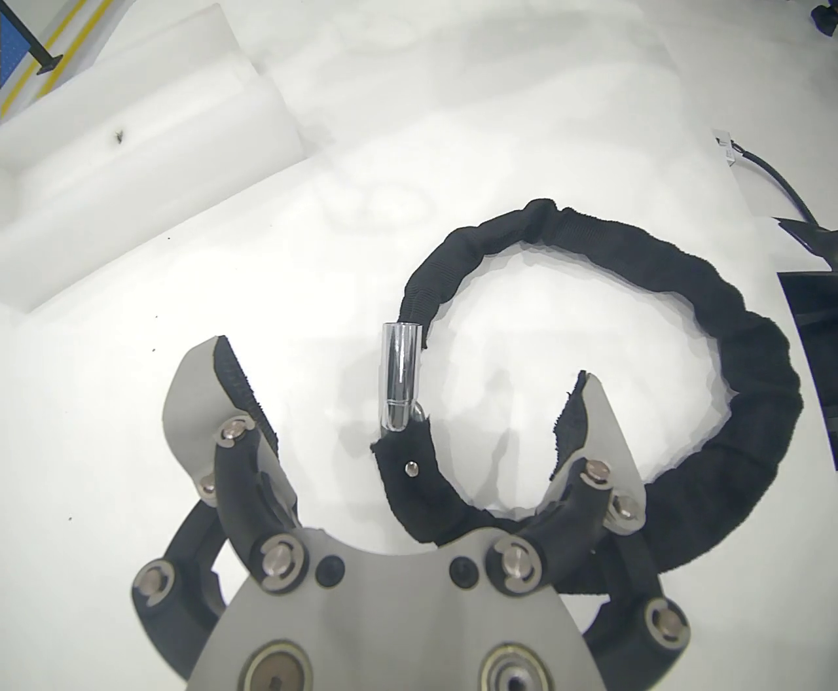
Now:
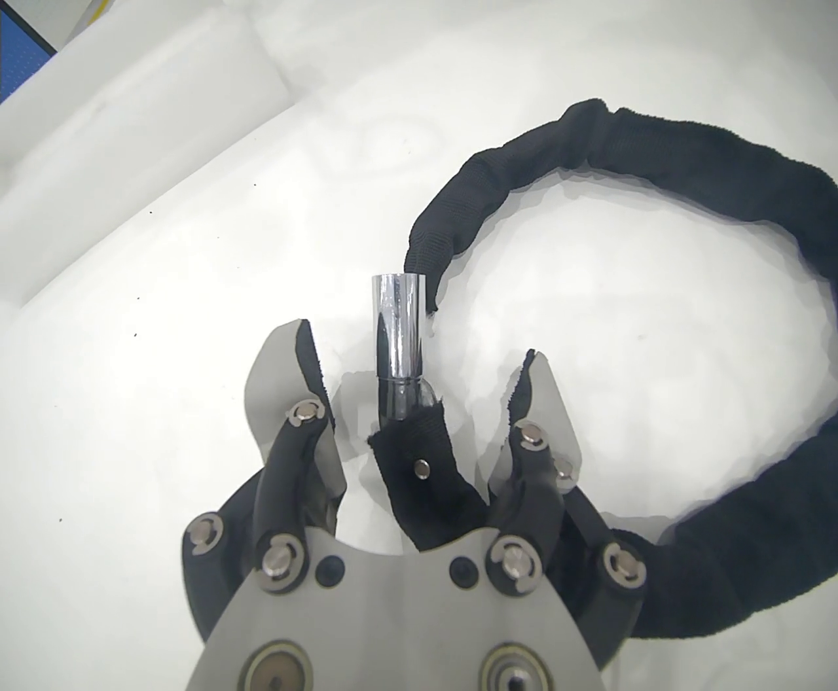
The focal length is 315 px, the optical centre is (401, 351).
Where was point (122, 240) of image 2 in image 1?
[138, 260]
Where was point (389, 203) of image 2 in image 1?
[388, 255]
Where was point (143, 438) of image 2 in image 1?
[159, 443]
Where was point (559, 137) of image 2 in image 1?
[521, 224]
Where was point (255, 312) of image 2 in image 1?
[270, 337]
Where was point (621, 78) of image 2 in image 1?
[572, 172]
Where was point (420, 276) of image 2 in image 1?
[418, 325]
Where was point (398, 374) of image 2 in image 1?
[399, 398]
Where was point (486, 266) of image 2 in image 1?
[463, 313]
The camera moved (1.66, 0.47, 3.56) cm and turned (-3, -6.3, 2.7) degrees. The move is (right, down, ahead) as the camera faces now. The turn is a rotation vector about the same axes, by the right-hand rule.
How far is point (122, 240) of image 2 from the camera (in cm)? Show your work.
Match in image 1: (138, 260)
Lens distortion: too large to triangulate
Estimated depth ~ 19.7 cm
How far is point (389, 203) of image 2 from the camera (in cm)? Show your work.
Match in image 1: (388, 255)
Lens distortion: small
Without the rotation = (388, 255) rotated by (3, 6.3, -2.7) degrees = (418, 236)
Shift in y = 236 - 203 = 33 px
Pixels from centre = 236 - 351 = -115 px
Depth = (focal length * move down - pixels from centre * move ahead) / shift = (315 * 0.47 - (-115) * 3.56) / 33 = (148.05 - (-409.4)) / 33 = 557.45 / 33 = 16.9 cm
